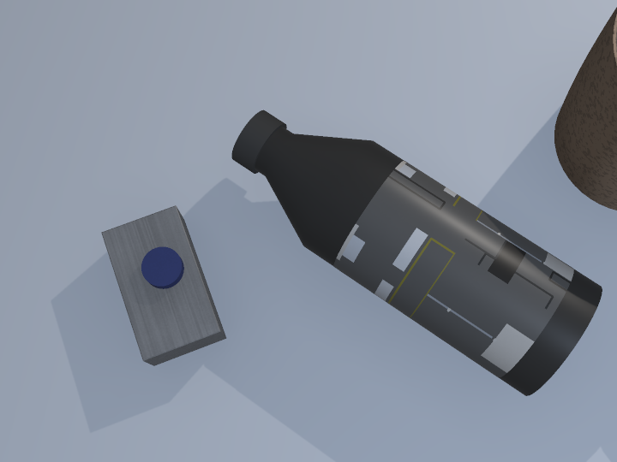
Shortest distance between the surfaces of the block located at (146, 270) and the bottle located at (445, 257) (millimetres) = 37
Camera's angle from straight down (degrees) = 15
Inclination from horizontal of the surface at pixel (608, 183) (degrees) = 85
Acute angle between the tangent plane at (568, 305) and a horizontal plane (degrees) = 11
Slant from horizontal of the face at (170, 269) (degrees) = 0
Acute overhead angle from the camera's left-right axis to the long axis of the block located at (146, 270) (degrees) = 69
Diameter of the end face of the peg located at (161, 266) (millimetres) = 20
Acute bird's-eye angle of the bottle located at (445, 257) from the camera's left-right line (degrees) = 35
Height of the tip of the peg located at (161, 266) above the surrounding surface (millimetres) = 7
